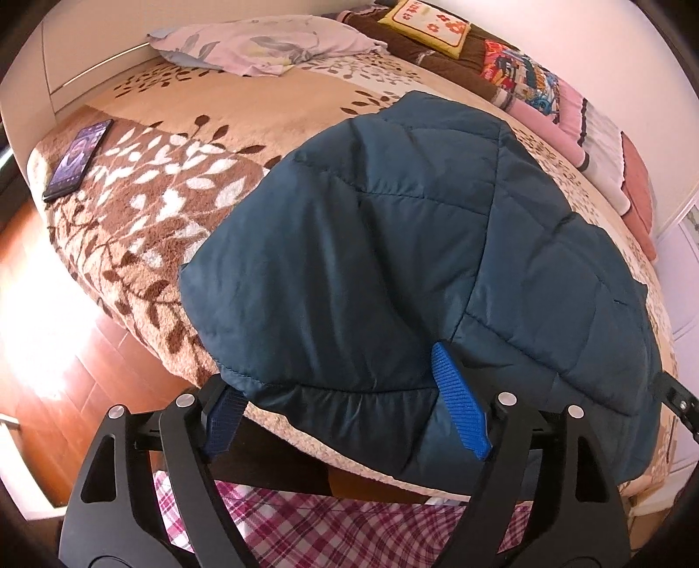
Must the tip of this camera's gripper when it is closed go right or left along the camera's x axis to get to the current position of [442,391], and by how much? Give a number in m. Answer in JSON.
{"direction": "right", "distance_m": 0.038}

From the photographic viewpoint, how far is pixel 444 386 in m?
0.09

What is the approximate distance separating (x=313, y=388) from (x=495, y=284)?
0.09 m

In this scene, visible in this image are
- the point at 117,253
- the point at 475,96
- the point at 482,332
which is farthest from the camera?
the point at 475,96

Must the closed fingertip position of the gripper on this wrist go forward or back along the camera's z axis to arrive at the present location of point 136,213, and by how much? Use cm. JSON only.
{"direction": "forward", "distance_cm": 4.5}

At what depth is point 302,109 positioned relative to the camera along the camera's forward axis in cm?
30.2

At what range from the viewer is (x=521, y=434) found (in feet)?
0.17

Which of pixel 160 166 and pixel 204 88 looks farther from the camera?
pixel 204 88

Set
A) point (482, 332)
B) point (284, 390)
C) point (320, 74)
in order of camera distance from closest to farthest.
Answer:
point (284, 390)
point (482, 332)
point (320, 74)

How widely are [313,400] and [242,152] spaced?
0.785 ft

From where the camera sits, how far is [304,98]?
324 mm

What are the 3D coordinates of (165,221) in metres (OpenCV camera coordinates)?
(-0.145, -0.047, 0.176)

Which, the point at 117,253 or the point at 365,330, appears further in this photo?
the point at 117,253

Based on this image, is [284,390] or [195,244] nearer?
[284,390]

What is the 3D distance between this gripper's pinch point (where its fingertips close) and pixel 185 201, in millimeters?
176

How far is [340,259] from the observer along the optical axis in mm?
96

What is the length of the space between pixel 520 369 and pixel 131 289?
0.24m

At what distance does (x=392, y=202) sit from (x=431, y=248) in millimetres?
26

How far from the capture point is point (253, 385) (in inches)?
3.22

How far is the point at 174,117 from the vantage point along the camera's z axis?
0.25 metres

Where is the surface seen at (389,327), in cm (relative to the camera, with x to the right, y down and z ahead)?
(1.7, 1.8, 10.1)

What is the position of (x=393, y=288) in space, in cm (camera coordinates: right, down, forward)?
(2.0, 0.4, 11.0)

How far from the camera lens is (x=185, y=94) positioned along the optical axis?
28.0 cm

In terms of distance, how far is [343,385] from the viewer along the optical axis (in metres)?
0.09

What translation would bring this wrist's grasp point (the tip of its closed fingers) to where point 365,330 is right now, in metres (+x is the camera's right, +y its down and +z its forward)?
(0.008, -0.016, -0.034)

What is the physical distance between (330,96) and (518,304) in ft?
1.30

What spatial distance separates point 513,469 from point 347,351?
0.222 feet
